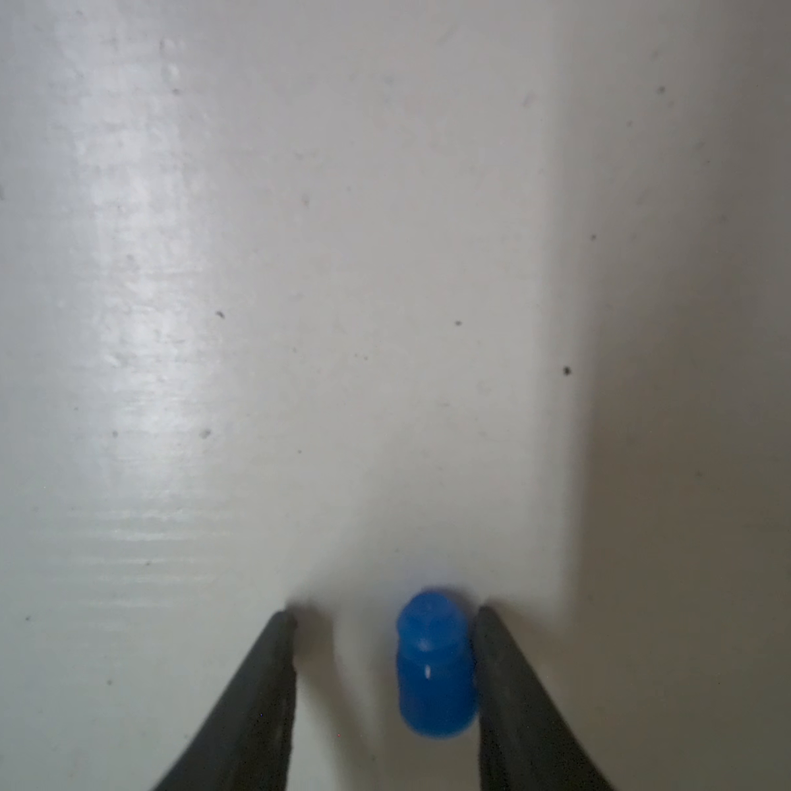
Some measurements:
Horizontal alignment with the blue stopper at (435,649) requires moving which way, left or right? right
